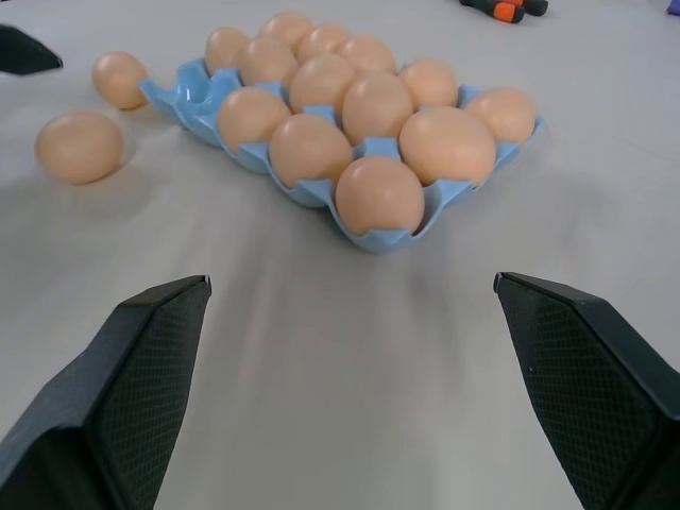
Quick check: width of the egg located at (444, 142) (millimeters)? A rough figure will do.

47 millimeters

